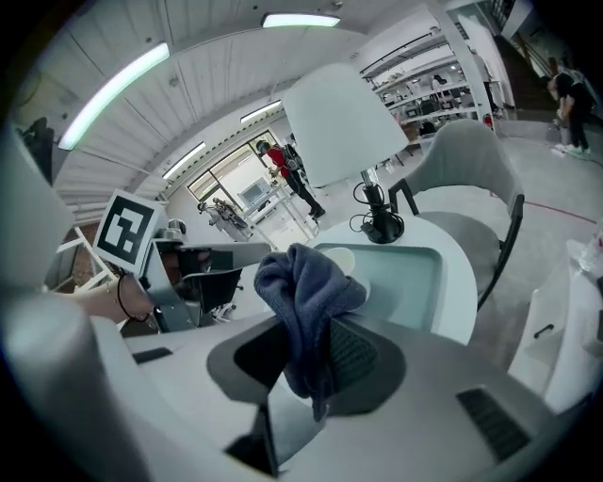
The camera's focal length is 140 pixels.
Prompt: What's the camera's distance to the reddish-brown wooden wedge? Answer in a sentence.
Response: I can't find the reddish-brown wooden wedge in this picture.

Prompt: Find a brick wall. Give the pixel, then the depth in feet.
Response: There isn't a brick wall in this view.

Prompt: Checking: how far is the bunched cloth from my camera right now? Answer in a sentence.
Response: Seen from the camera, the bunched cloth lies at a depth of 0.3 ft.

